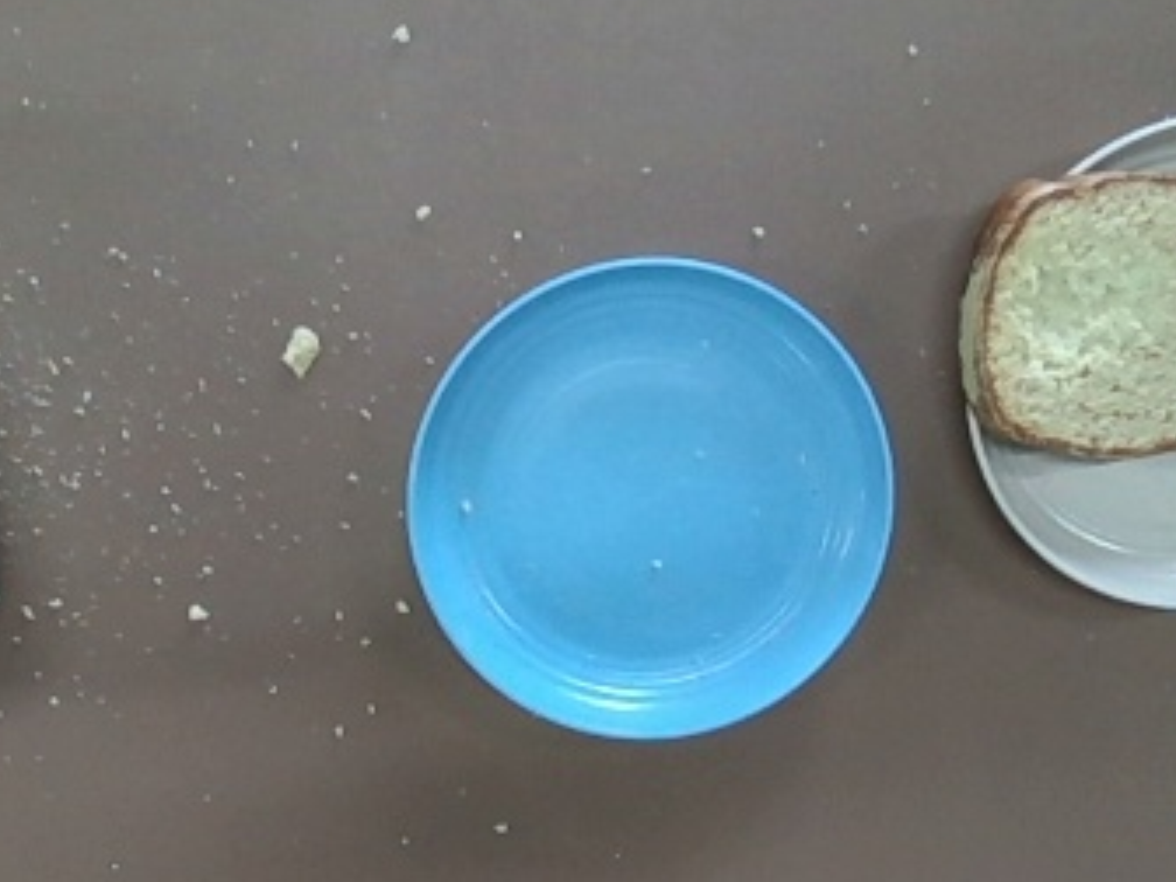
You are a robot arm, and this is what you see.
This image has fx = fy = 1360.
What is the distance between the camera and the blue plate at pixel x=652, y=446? 56.4 cm
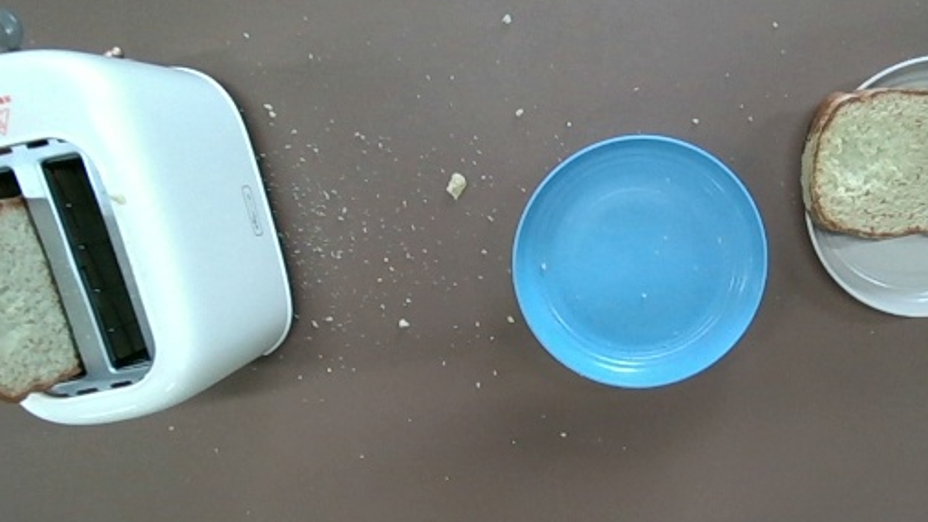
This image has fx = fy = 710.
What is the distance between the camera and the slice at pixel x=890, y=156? 52.0 cm
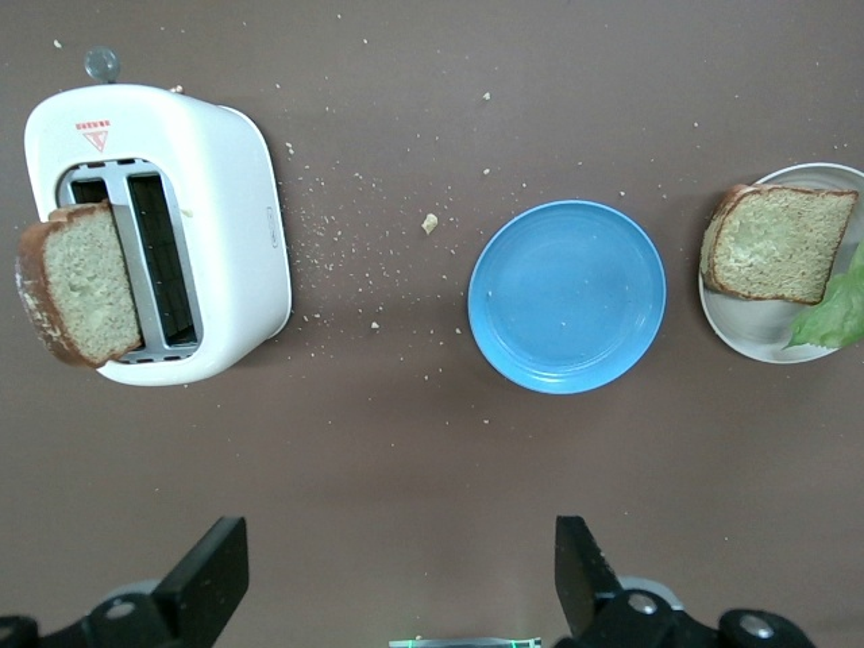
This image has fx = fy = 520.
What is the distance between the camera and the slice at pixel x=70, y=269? 33.7 cm
